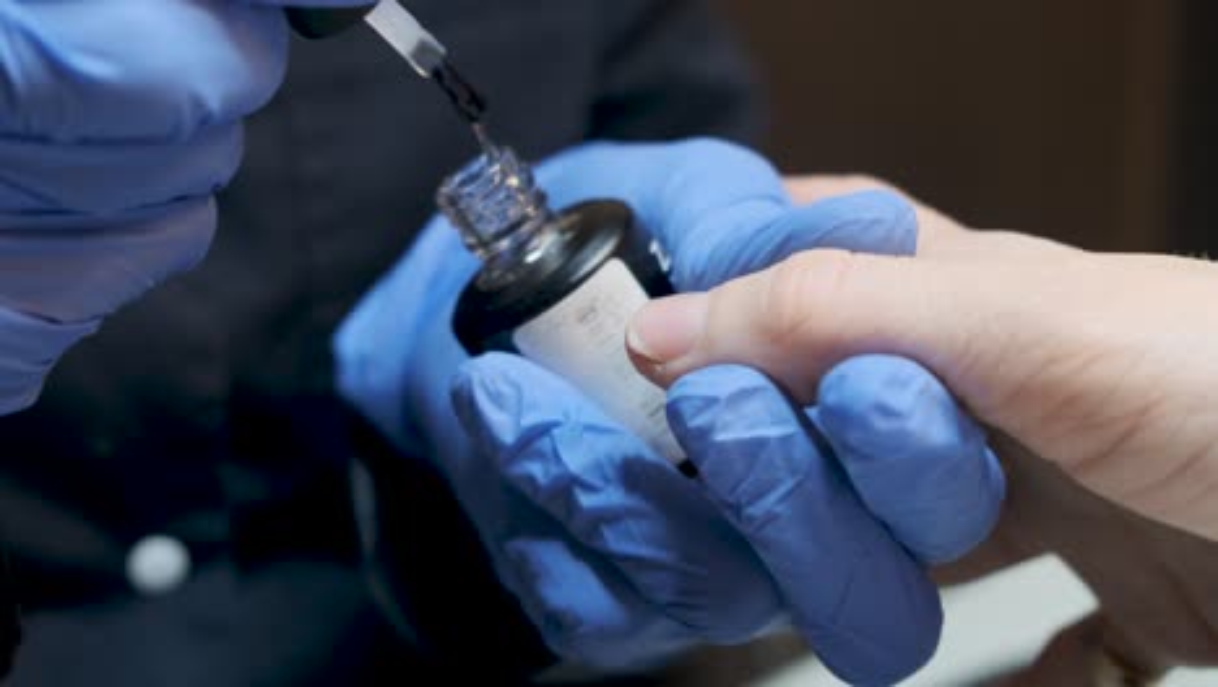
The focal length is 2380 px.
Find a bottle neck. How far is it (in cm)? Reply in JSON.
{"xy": [498, 212], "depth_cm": 38.6}
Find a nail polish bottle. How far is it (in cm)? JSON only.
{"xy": [558, 287], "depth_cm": 37.2}
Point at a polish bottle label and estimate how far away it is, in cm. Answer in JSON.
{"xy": [602, 352], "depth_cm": 37.3}
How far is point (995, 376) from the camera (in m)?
0.338
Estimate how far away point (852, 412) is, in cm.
33.3
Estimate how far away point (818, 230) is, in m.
0.368
